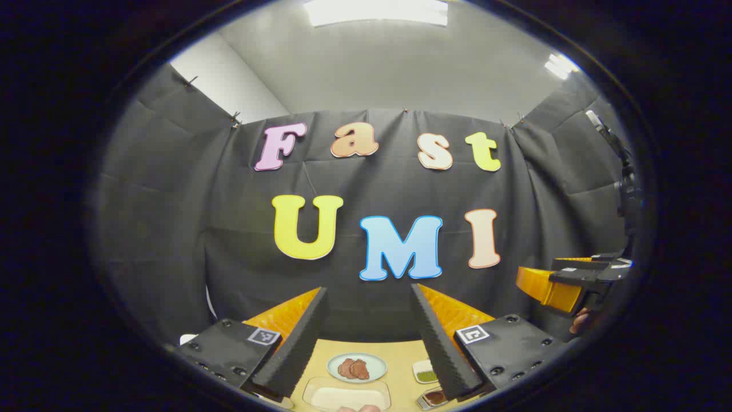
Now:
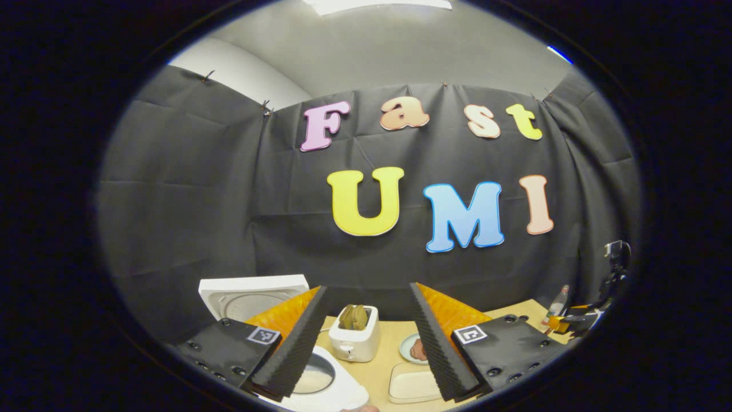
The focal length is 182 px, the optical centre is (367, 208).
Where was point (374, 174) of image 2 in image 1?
[315, 201]
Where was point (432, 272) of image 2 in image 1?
[365, 298]
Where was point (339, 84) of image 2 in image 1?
[314, 102]
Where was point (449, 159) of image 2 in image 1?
[392, 191]
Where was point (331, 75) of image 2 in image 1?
[308, 92]
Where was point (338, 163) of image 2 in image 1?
[284, 186]
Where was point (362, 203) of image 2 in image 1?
[301, 228]
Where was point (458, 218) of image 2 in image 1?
[393, 250]
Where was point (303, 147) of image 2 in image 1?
[257, 167]
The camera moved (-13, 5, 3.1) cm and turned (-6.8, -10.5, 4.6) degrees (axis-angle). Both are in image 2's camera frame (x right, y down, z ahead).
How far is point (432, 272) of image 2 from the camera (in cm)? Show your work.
Match in image 1: (365, 298)
Lens distortion: too large to triangulate
Depth ≈ 71.7 cm
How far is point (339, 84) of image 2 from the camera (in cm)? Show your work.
Match in image 1: (314, 102)
Lens distortion: too large to triangulate
Depth ≈ 202.7 cm
